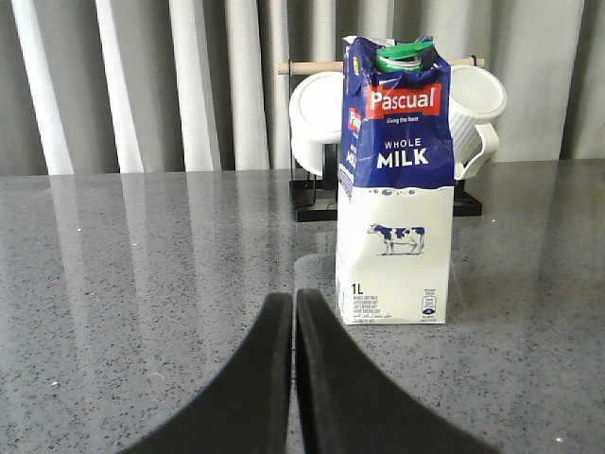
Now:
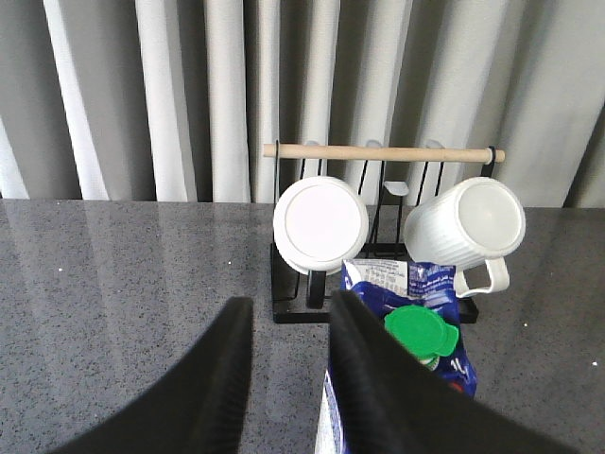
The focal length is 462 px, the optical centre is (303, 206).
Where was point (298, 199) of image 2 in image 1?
[308, 88]
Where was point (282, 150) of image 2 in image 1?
[294, 67]
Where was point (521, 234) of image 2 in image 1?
[504, 102]
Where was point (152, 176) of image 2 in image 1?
[181, 152]
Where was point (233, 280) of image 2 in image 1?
[258, 204]
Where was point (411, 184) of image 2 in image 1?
hidden
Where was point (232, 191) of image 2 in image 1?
[252, 157]
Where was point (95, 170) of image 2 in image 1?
[132, 142]
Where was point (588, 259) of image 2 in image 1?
[586, 185]
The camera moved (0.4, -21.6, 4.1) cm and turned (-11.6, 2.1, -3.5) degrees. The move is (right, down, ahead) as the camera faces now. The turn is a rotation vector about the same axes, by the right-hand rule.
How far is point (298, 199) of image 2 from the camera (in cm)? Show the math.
Same point in image 1: (308, 88)
Lens distortion: small
With the camera's turn undone = (308, 88) rotated by (11.6, -2.1, 3.5) degrees = (302, -19)
Shift in y = -19 − 199 = -218 px
Pixels from centre = -19 − 206 = -225 px
Depth = (focal length × move down − pixels from centre × move ahead) ÷ shift = (462 × (-21.6) − (-225) × 4.1) ÷ (-218) = (-9979.2 − (-922.5)) ÷ (-218) = -9056.7 ÷ (-218) = 41.5 cm
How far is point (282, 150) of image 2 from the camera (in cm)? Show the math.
Same point in image 1: (294, 67)
Lens distortion: small
With the camera's turn undone = (294, 67) rotated by (11.6, -2.1, 3.5) degrees = (288, -44)
Shift in y = -44 − 150 = -194 px
Pixels from centre = -44 − 206 = -250 px
Depth = (focal length × move down − pixels from centre × move ahead) ÷ shift = (462 × (-21.6) − (-250) × 4.1) ÷ (-194) = (-9979.2 − (-1025)) ÷ (-194) = -8954.2 ÷ (-194) = 46.2 cm
